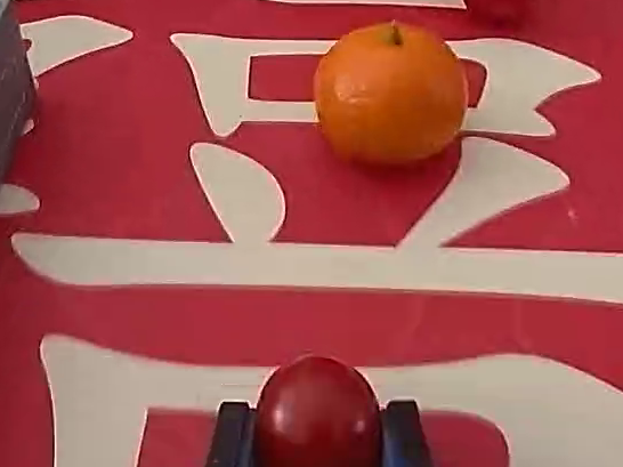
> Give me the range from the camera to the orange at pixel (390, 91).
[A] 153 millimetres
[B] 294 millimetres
[A]
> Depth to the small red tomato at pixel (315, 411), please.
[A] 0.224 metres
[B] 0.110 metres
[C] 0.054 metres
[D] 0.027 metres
[B]
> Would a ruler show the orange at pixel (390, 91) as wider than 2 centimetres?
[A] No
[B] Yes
[B]
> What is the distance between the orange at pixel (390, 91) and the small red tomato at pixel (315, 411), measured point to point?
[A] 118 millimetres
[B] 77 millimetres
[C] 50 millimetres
[B]
